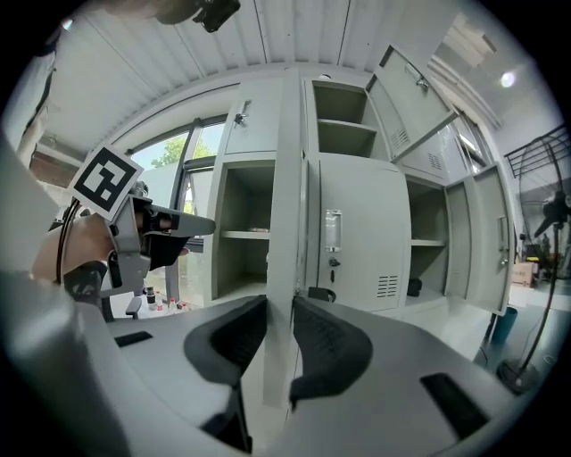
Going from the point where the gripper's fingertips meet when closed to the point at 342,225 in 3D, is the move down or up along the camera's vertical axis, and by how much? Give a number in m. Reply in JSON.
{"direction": "up", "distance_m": 0.069}

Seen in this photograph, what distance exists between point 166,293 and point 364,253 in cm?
167.4

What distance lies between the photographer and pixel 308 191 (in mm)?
341

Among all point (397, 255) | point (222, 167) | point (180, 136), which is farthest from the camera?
point (180, 136)

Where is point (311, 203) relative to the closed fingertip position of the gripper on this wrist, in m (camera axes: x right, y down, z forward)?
(0.077, -0.124, 0.231)

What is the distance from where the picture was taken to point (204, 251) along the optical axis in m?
0.349

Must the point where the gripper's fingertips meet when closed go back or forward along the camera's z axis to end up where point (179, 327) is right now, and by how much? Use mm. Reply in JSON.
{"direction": "back", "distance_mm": 58}

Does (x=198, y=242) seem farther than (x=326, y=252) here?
Yes

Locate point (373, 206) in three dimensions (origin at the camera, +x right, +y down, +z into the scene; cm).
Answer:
(24.4, -6.8, 32.8)

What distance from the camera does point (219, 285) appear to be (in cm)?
37.7

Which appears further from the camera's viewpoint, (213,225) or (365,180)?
(365,180)

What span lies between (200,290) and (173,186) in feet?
3.552

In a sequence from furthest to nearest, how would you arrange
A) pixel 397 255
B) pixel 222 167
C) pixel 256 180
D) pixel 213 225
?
pixel 256 180, pixel 222 167, pixel 397 255, pixel 213 225

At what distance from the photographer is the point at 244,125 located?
1.231ft

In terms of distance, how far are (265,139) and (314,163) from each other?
17.1 centimetres

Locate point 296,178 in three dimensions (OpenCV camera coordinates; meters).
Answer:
(0.010, -0.044, 0.109)

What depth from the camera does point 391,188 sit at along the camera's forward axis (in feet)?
1.077

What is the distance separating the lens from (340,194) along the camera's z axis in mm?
336

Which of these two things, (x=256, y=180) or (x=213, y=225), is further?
(x=256, y=180)

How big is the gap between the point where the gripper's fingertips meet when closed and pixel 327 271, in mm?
245

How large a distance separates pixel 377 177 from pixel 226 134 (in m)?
0.503

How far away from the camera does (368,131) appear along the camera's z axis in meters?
0.415

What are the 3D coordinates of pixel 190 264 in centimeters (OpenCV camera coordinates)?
(-92.7, 32.7, 115.0)

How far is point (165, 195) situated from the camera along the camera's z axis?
119.1cm

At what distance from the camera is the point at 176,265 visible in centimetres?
111.8

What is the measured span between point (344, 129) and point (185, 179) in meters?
1.494

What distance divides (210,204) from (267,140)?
10.16 inches
